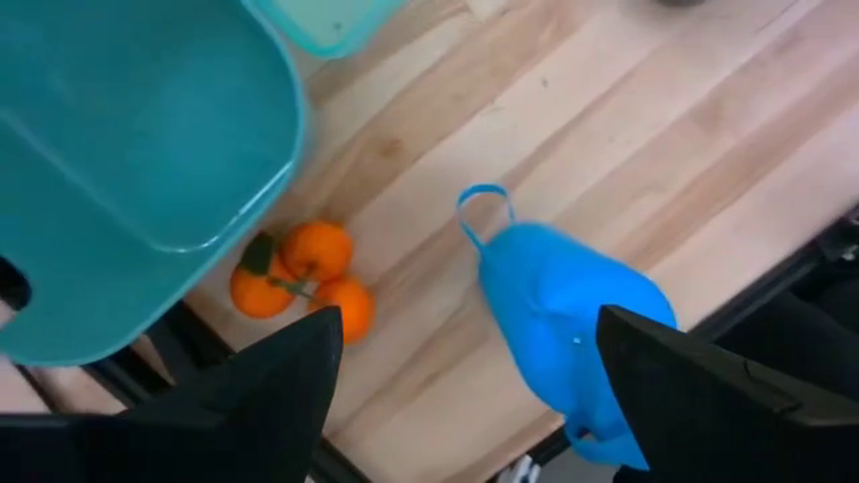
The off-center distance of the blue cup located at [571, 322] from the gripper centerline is 0.045 m to the right.
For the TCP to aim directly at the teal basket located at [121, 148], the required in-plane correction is 0.214 m to the left and 0.019 m up.
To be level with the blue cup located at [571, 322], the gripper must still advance 0.056 m.
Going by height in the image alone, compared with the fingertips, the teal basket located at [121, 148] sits higher.
